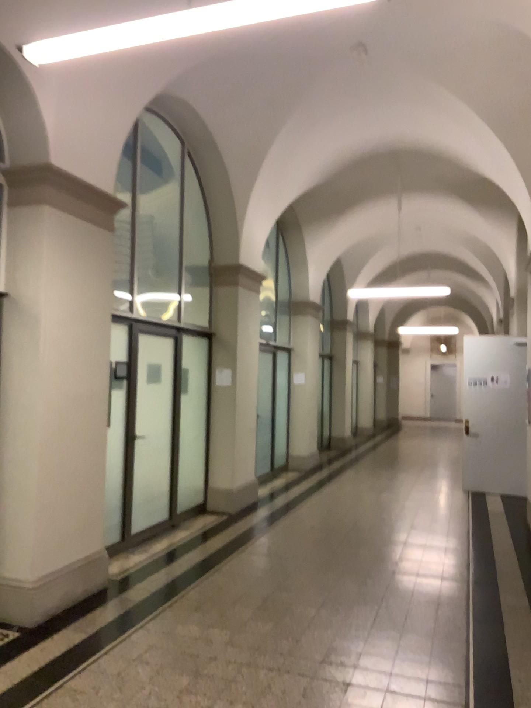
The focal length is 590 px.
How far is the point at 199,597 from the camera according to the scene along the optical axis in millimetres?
4180

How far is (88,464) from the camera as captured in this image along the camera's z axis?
4.44 meters

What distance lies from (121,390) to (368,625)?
256 centimetres

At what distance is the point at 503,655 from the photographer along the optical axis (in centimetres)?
354

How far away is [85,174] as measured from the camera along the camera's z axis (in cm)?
443

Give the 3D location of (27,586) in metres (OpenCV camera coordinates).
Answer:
(-1.55, 1.57, 3.88)

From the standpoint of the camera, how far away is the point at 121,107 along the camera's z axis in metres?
4.63

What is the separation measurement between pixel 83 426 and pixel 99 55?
8.72 ft

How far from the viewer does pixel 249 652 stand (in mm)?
3488

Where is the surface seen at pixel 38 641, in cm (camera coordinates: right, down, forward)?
(-136, 178, 358)

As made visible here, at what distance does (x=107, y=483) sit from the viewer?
189 inches

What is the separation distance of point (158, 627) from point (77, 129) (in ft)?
11.4

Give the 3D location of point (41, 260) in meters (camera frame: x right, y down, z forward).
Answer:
(-1.53, -0.59, 4.07)

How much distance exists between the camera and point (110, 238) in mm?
4801

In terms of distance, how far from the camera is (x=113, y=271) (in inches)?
191

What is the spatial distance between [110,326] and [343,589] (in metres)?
2.73

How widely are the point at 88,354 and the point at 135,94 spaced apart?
83.1 inches

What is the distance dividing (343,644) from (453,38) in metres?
4.37
